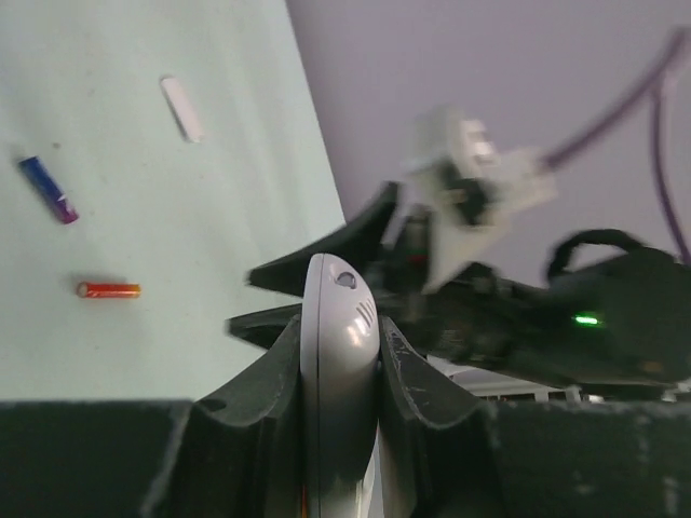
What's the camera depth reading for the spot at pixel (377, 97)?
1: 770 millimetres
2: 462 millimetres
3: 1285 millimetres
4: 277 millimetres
1
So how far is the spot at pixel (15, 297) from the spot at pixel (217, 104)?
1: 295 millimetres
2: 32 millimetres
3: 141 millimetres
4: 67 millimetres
1
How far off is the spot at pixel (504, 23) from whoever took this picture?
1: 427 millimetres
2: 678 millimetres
2
